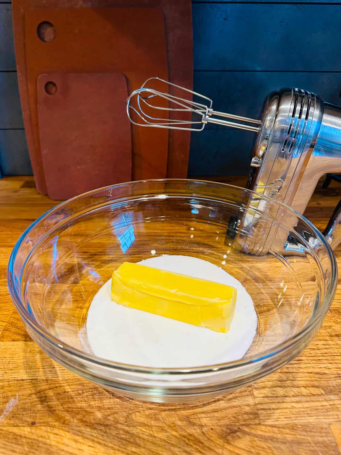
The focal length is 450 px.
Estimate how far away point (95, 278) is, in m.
0.45
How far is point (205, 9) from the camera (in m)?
0.55
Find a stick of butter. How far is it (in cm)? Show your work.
Location: (174, 295)
Edge pixels: (112, 279), (234, 310)
Span in pixels = sqrt((234 - 112)**2 + (310 - 279)**2) = 126 px
Physical span ~ 10.8 cm
Depth = focal length * physical span / span in pixels = 450 * 10.8 / 126 = 38.6 cm
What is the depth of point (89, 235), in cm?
48.3
